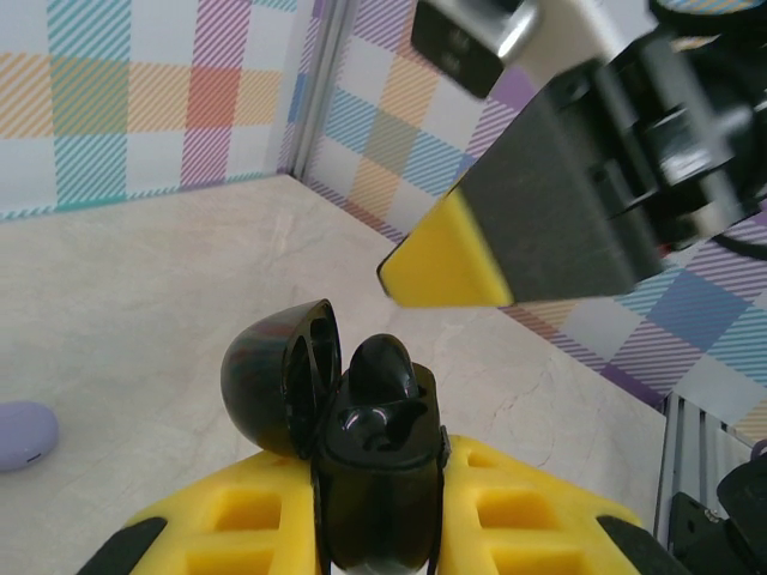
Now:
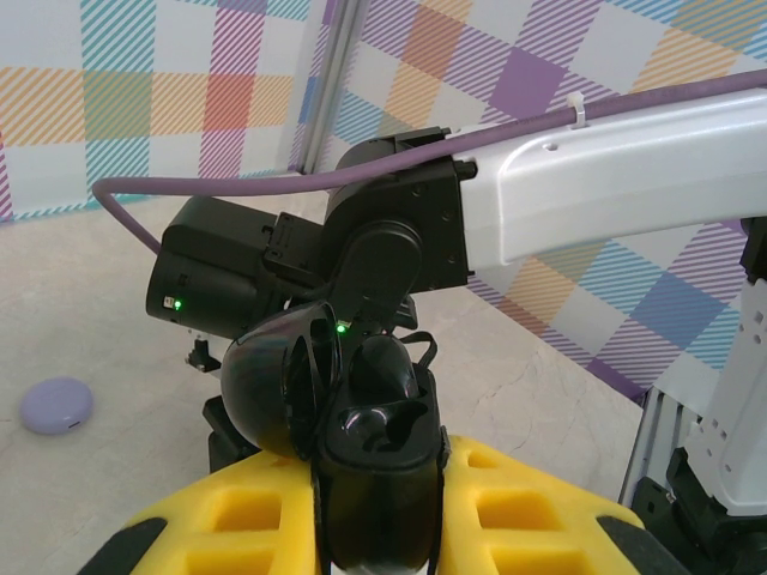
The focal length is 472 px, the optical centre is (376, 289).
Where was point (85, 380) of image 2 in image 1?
[50, 403]
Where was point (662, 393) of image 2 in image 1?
[682, 399]
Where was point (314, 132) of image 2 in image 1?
[304, 132]
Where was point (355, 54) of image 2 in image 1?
[346, 49]
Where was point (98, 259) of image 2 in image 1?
[69, 265]
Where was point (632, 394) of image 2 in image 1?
[650, 401]
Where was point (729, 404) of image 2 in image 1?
out of view
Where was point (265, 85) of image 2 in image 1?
[252, 80]
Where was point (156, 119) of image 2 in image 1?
[134, 114]
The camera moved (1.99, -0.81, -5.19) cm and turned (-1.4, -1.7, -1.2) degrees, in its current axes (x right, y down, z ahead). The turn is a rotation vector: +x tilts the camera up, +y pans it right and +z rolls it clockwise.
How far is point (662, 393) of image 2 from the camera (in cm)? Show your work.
Same point in image 1: (682, 399)
Lens distortion: small
Corrected for the turn = (682, 399) rotated by (1.4, 1.7, 1.2) degrees = (698, 396)
Parallax in x = 698 - 662 = 36 px
Pixels from centre = 698 - 376 = 322 px
Depth = (focal length × move right - pixels from centre × move ahead) / parallax = (472 × 1.99 - 322 × (-5.19)) / 36 = (939.28 - (-1671.18)) / 36 = 2610.46 / 36 = 72.5 cm
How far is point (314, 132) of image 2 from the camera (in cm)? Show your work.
Same point in image 1: (304, 132)
Lens distortion: small
Corrected for the turn = (304, 132) rotated by (1.4, 1.7, 1.2) degrees = (321, 118)
Parallax in y = 118 - 132 = -14 px
Pixels from centre = 118 - 289 = -171 px
Depth = (focal length × move down - pixels from centre × move ahead) / parallax = (472 × (-0.81) - (-171) × (-5.19)) / (-14) = (-382.32 - 887.49) / (-14) = -1269.81 / (-14) = 90.7 cm
